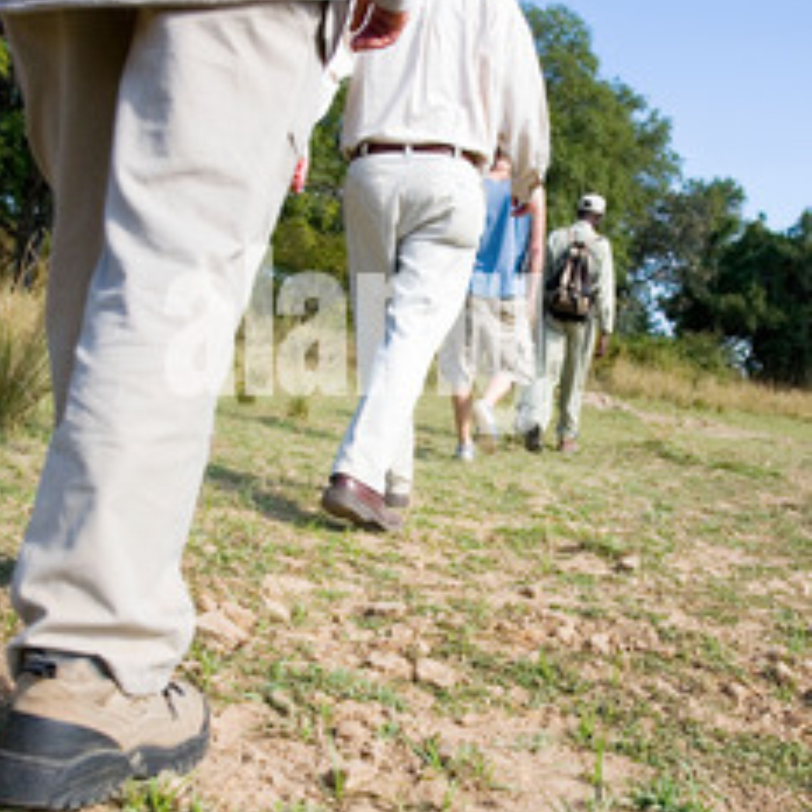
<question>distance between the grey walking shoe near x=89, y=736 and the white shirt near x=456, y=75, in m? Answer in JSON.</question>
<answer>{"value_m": 2.22}</answer>
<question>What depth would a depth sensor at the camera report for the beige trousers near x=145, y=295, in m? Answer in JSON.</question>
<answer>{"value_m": 1.76}</answer>
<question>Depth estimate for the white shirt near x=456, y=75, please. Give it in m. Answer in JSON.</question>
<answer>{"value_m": 3.41}</answer>
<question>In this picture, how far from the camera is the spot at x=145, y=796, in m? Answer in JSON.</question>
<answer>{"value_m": 1.75}</answer>
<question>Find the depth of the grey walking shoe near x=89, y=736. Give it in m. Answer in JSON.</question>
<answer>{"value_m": 1.70}</answer>
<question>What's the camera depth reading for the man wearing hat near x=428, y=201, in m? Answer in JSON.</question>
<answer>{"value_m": 3.37}</answer>
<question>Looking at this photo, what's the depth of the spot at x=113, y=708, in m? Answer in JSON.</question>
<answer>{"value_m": 1.73}</answer>
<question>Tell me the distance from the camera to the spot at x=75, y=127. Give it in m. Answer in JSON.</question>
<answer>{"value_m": 1.91}</answer>
